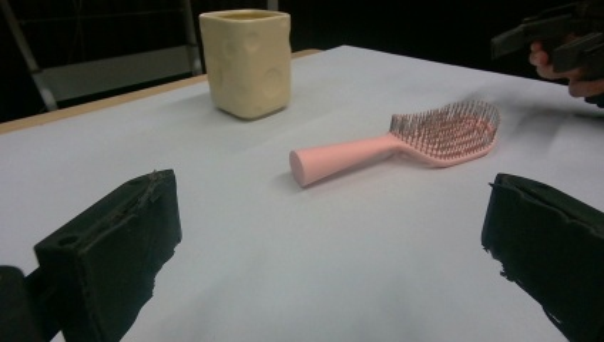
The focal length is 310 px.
| measured depth of the spot at pixel (254,213) | 234 millimeters |
| Distance (the spot at pixel (577,56), the spot at pixel (353,308)) | 312 millimeters |
| sensor-to-spot at pixel (577,56) distance | 284 millimeters |
| the spot at pixel (69,19) depth estimate | 1471 millimeters |
| the spot at pixel (353,308) distance from lens | 170 millimeters |
| dist the spot at pixel (306,304) to the spot at pixel (69,19) | 1894 millimeters |
| camera-to-spot at pixel (244,305) distance | 170 millimeters |
